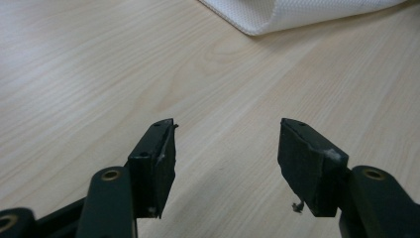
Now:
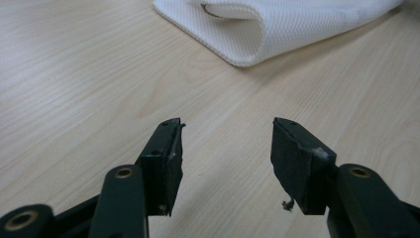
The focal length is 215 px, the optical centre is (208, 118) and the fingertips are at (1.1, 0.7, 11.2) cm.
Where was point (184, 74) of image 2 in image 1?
[202, 67]
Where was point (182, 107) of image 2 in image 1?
[201, 101]
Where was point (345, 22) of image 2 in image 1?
[362, 3]
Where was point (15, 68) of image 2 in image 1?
[26, 66]
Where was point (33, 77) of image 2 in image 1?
[48, 73]
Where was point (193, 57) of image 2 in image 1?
[210, 50]
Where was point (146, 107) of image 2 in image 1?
[164, 101]
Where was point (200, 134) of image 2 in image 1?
[220, 128]
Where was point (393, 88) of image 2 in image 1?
out of view
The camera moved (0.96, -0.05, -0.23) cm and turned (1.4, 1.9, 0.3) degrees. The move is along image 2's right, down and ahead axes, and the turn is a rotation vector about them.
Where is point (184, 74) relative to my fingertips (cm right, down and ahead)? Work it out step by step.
In image 1: (202, 67)
Lens distortion: small, but the point shifts too little to triangulate reliably
Depth by eye ≈ 20.6 cm
Right of the camera = (x - centre x) × depth / focal length = (184 - 208) × 20.6 / 215 = -2.3 cm
Down from the camera = (y - centre y) × depth / focal length = (74 - 118) × 20.6 / 215 = -4.2 cm
Offset = (right, down, depth) - fingertips = (-2.3, -4.2, 20.6) - (1.1, 0.7, 11.2) = (-3.4, -4.9, 9.4) cm
Between the fingers? no
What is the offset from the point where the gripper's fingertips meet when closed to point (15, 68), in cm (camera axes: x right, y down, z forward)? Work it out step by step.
In image 1: (26, 66)
Lens distortion: small
Without the rotation = (26, 66) rotated by (-1.4, -1.9, -0.3) degrees = (14, 71)
Shift in y = 71 - 68 = 3 px, too small to triangulate
Depth by eye ≈ 19.8 cm
Right of the camera ≈ -18.0 cm
Down from the camera ≈ -4.6 cm
Offset = (right, down, depth) - fingertips = (-18.0, -4.6, 19.8) - (1.1, 0.7, 11.2) = (-19.1, -5.3, 8.6) cm
Between the fingers? no
